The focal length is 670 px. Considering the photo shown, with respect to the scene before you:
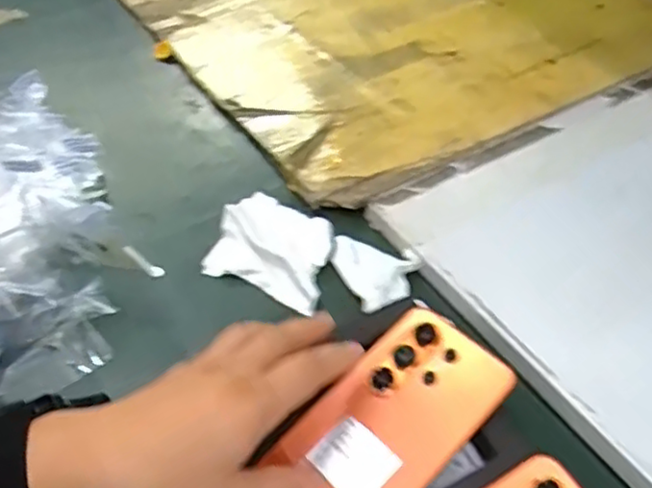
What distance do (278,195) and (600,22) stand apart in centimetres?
40.5

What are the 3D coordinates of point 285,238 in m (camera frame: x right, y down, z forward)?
(-0.031, -0.004, 0.510)

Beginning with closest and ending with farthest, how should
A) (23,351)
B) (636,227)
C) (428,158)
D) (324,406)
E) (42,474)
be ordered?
(42,474) → (324,406) → (23,351) → (636,227) → (428,158)

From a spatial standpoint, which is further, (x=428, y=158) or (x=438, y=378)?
(x=428, y=158)

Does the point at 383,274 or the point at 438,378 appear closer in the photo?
the point at 438,378

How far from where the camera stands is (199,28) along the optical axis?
2.266ft

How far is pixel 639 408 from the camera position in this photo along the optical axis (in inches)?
16.02

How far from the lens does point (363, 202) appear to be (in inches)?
20.97

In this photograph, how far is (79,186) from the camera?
0.515 metres

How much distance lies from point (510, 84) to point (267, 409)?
1.421ft

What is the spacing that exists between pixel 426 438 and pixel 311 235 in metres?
0.190

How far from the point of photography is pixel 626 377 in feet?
1.381

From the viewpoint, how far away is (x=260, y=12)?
0.713 meters

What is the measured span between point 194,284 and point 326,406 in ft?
0.515

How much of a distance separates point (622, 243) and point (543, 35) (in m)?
0.294

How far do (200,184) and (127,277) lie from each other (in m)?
0.107

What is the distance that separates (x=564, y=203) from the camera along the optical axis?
0.511 meters

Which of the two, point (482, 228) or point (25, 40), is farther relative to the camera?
point (25, 40)

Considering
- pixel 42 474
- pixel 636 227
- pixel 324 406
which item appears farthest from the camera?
pixel 636 227

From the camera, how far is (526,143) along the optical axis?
0.564 metres

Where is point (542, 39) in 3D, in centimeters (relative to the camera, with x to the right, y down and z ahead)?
(22.1, -20.8, 68.3)

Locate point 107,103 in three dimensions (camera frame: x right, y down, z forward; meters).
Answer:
(-0.205, -0.132, 0.628)

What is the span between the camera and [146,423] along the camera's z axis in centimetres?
31.0
